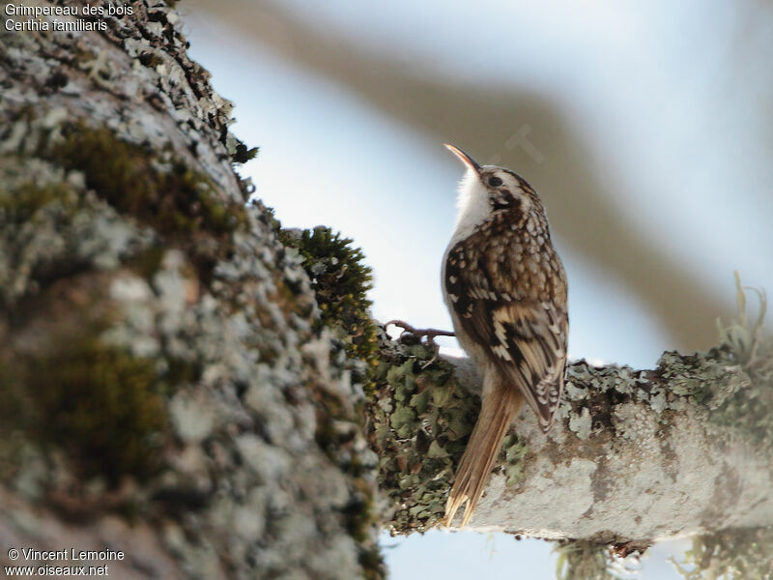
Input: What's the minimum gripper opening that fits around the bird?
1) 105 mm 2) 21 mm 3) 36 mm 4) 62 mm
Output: 3
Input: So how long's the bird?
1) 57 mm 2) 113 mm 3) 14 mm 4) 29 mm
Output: 2
